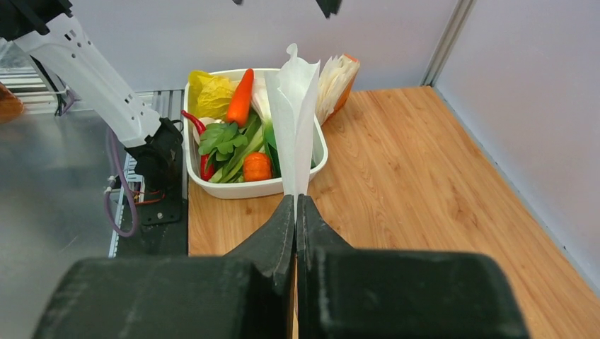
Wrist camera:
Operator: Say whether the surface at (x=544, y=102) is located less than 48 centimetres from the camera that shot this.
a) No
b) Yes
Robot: a
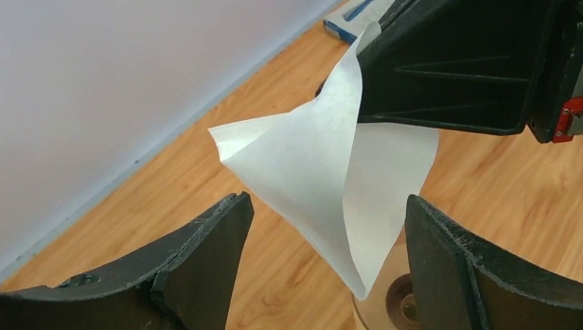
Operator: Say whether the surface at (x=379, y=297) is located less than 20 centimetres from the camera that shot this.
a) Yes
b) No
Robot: b
